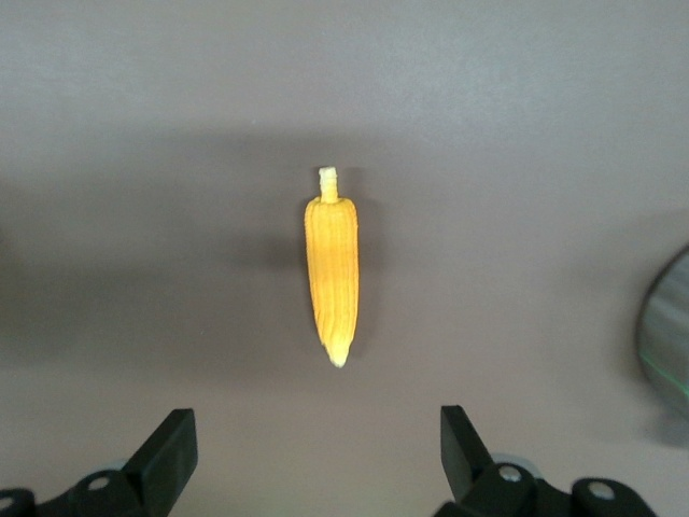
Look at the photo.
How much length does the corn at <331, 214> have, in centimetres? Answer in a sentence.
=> In the real world, the longest dimension of the corn at <331, 214> is about 20.3 centimetres.
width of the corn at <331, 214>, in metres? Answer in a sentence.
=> Width-wise, the corn at <331, 214> comes in at 0.048 metres.
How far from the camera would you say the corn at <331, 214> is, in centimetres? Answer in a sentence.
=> The distance from the camera to the corn at <331, 214> is 38.1 centimetres.
